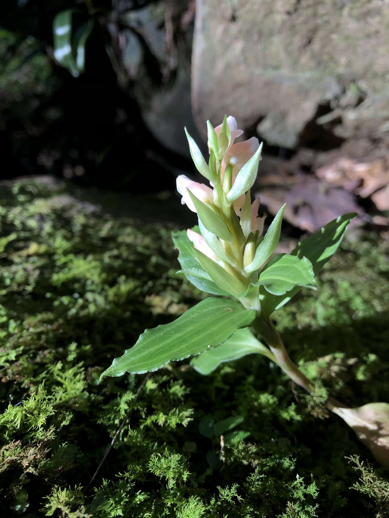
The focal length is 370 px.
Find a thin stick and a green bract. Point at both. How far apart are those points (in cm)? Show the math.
Thin stick: at (118, 429), depth ≈ 8.6 cm
Green bract: at (267, 243), depth ≈ 7.5 cm
Gap in the image plane ≈ 5.4 cm
Depth gap = 8.6 − 7.5 = 1.1 cm
Total distance = √(gap in the image plane² + depth gap²) = √(5.4² + 1.1²) = 5.5 cm
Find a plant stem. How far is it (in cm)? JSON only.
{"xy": [288, 362], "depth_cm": 9.2}
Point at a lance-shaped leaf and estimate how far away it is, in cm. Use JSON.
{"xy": [183, 336], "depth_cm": 7.6}
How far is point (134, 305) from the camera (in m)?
0.129
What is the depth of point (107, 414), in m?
0.089
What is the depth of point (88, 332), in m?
0.112
